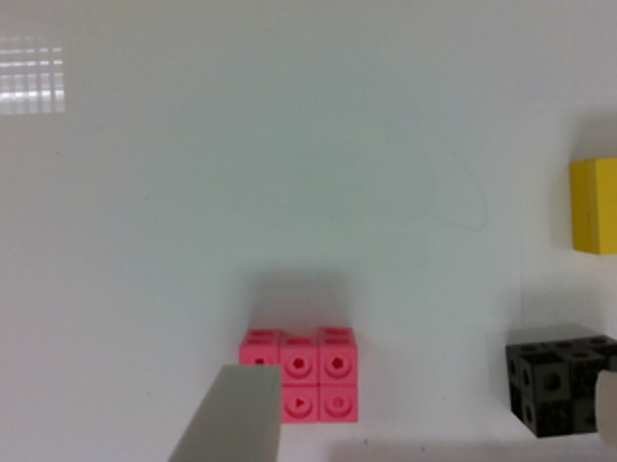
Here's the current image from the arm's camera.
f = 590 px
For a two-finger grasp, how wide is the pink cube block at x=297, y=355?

0.7 inches

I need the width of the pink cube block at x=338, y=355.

0.7 inches

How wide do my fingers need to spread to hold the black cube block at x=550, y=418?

0.7 inches

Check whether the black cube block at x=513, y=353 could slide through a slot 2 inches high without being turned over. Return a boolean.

true

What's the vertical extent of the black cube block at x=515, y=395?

0.6 inches

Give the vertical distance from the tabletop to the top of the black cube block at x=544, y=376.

1.5 inches

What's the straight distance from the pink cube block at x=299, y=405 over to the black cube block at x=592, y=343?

6.3 inches

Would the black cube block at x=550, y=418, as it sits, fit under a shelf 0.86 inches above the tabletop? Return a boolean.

false

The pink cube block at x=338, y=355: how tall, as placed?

1.5 inches

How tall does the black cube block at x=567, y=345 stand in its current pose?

0.7 inches

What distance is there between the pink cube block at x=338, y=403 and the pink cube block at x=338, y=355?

1.0 inches

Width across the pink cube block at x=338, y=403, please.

0.7 inches

